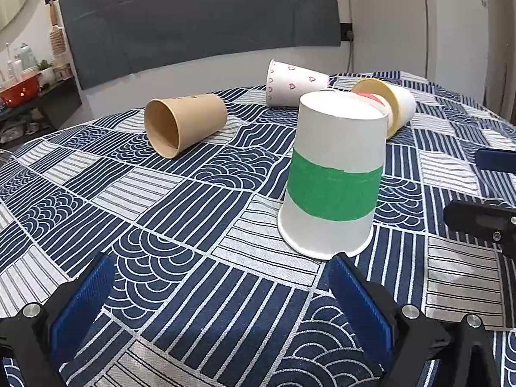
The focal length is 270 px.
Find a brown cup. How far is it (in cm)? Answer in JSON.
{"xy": [176, 115], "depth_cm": 26.6}
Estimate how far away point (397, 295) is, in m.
0.12
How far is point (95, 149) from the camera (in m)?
0.36
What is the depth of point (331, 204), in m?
0.14
